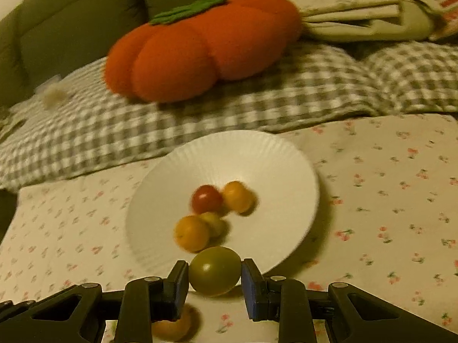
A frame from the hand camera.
[request] Suppose the red fruit @ (206, 198) exactly fills one box and the orange pumpkin cushion @ (161, 62) exactly fills another. Which box holds the red fruit @ (206, 198), the smaller box or the bigger box?
[reply] the smaller box
[request] Suppose a drawer is sized exactly for the orange pumpkin cushion @ (161, 62). Could the red fruit @ (206, 198) go in it?
[reply] yes
